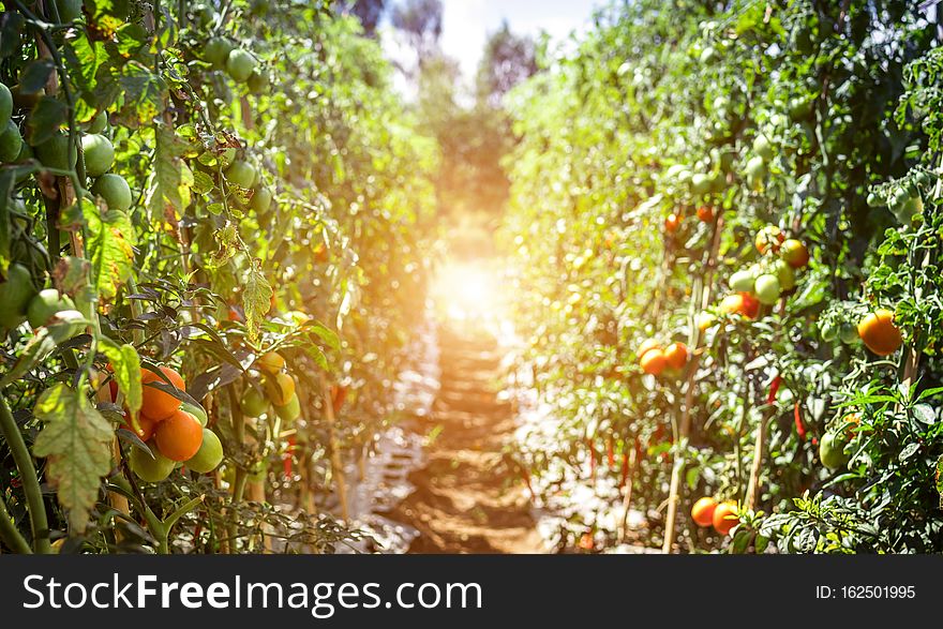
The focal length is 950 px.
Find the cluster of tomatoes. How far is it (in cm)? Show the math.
Position in the image: (170, 431)
Edge pixels: (148, 369), (190, 469)
Apparent size = sqrt((190 - 148)^2 + (469 - 369)^2) = 108 px
Actual size: about 15.3 cm
Depth = focal length * actual size / apparent size = 950 * 15.3 / 108 = 134.6 cm
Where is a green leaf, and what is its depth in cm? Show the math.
Position in the image: (73, 449)
Edge pixels: (62, 384), (84, 530)
Apparent size = sqrt((84 - 62)^2 + (530 - 384)^2) = 148 px
Actual size: about 17.5 cm
Depth = focal length * actual size / apparent size = 950 * 17.5 / 148 = 112.3 cm
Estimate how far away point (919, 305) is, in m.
1.578
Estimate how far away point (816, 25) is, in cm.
195.8
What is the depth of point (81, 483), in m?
1.111
